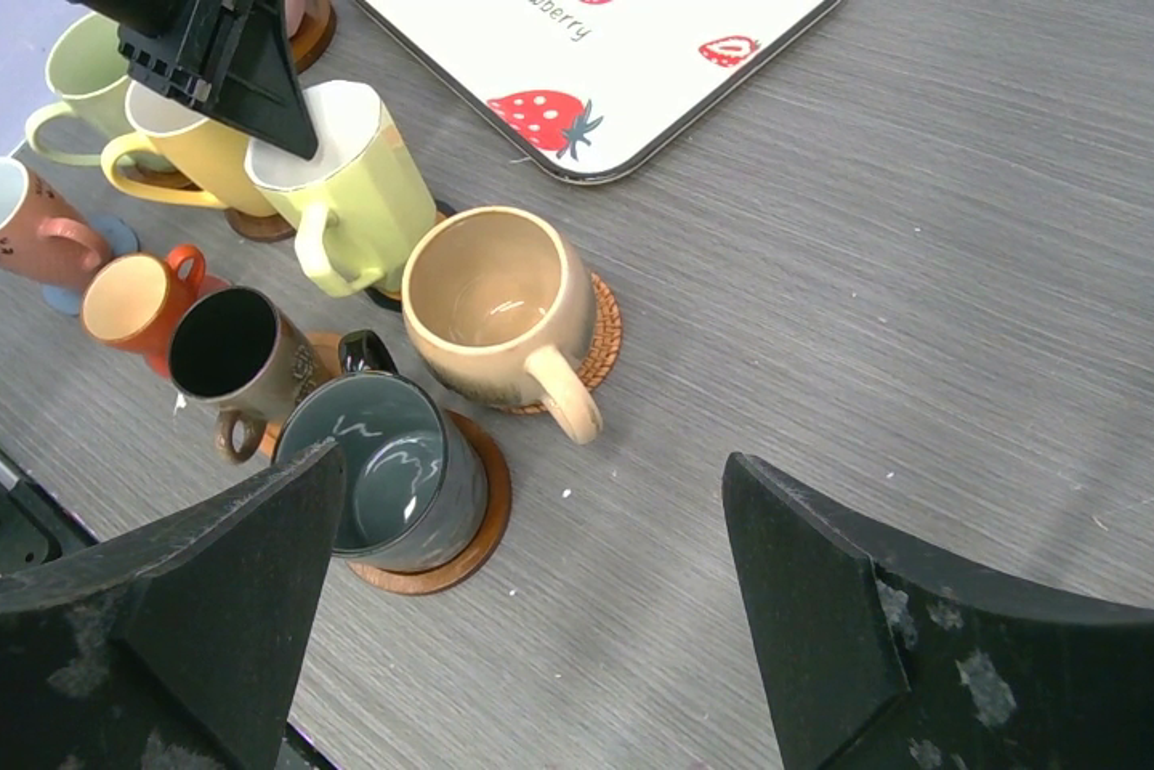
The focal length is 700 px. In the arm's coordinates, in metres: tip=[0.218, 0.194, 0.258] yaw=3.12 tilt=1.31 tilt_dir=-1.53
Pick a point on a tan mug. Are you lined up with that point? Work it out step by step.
Tan mug: at (500, 308)
Spot straight below the gripper: (632, 603)
Gap right in the image ≈ -0.070 m
Gap up in the image ≈ 0.171 m
Image right, in the arm's axes = (cos(yaw), sin(yaw)) = (cos(3.12), sin(3.12)) = (-1.000, 0.022)
Image up, in the arm's axes = (-sin(yaw), cos(yaw)) = (-0.022, -1.000)
Move = gap right * image right + gap up * image up = -0.070 * (-1.000, 0.022) + 0.171 * (-0.022, -1.000) = (0.066, -0.173) m
New position = tip + move = (0.218, 0.194) + (0.066, -0.173) = (0.284, 0.021) m
Distance to move = sqrt(0.066^2 + (-0.173)^2) = 0.185 m
Lined up (within 0.02 m)? 0.185 >= 0.02, so no
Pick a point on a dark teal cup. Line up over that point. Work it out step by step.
Dark teal cup: at (388, 544)
Spot straight below the gripper: (632, 603)
Gap right in the image ≈ -0.096 m
Gap up in the image ≈ 0.014 m
Image right, in the arm's axes = (cos(yaw), sin(yaw)) = (cos(3.12), sin(3.12)) = (-1.000, 0.022)
Image up, in the arm's axes = (-sin(yaw), cos(yaw)) = (-0.022, -1.000)
Move = gap right * image right + gap up * image up = -0.096 * (-1.000, 0.022) + 0.014 * (-0.022, -1.000) = (0.096, -0.016) m
New position = tip + move = (0.218, 0.194) + (0.096, -0.016) = (0.314, 0.178) m
Distance to move = sqrt(0.096^2 + (-0.016)^2) = 0.097 m
Lined up already (within 0.02 m)? 0.097 >= 0.02, so no
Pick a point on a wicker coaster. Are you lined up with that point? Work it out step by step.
Wicker coaster: at (411, 584)
Spot straight below the gripper: (632, 603)
Gap right in the image ≈ -0.120 m
Gap up in the image ≈ 0.009 m
Image right, in the arm's axes = (cos(yaw), sin(yaw)) = (cos(3.12), sin(3.12)) = (-1.000, 0.022)
Image up, in the arm's axes = (-sin(yaw), cos(yaw)) = (-0.022, -1.000)
Move = gap right * image right + gap up * image up = -0.120 * (-1.000, 0.022) + 0.009 * (-0.022, -1.000) = (0.120, -0.012) m
New position = tip + move = (0.218, 0.194) + (0.120, -0.012) = (0.338, 0.182) m
Distance to move = sqrt(0.120^2 + (-0.012)^2) = 0.121 m
Lined up (within 0.02 m)? 0.121 >= 0.02, so no
